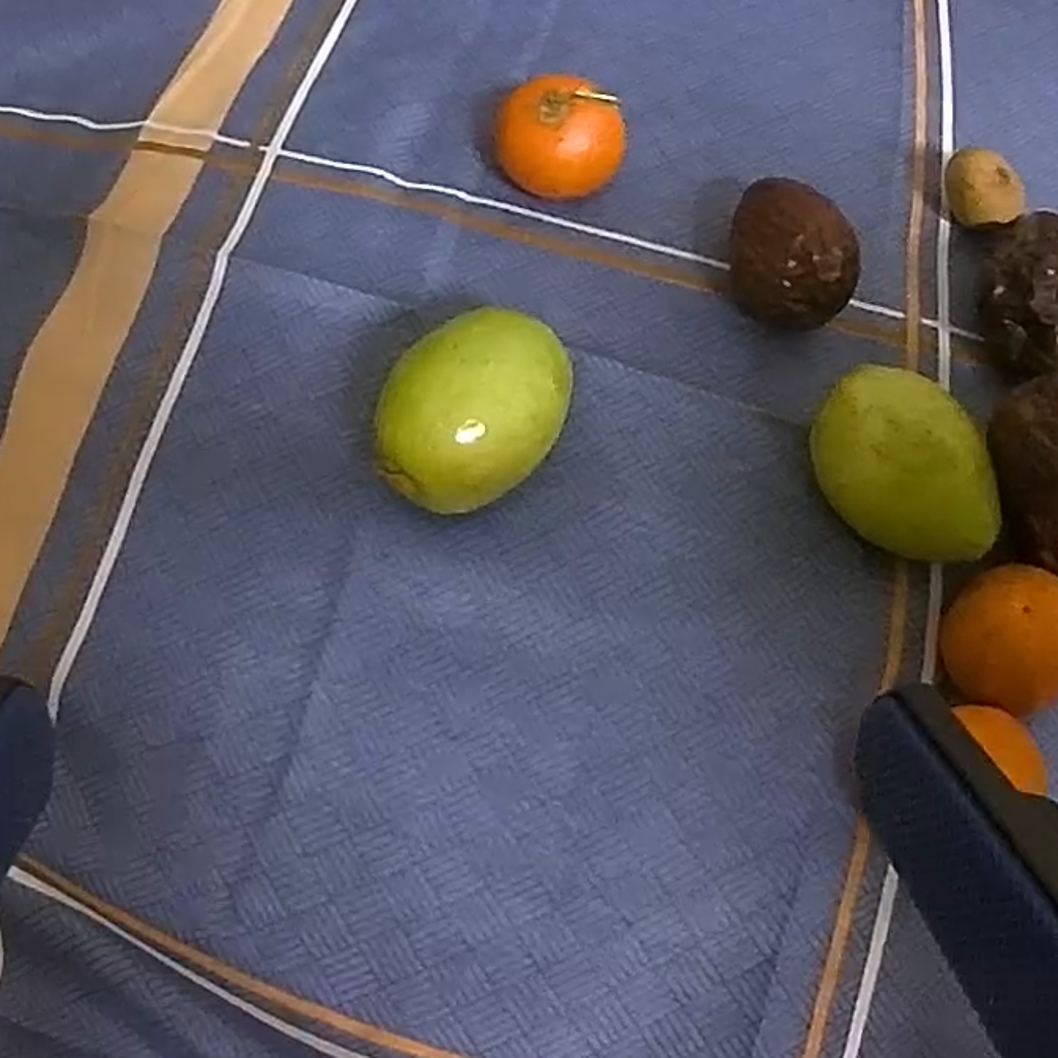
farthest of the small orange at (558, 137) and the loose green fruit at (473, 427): small orange
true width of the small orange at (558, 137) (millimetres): 36
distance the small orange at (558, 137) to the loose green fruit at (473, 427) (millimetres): 88
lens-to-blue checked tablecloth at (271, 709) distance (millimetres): 207
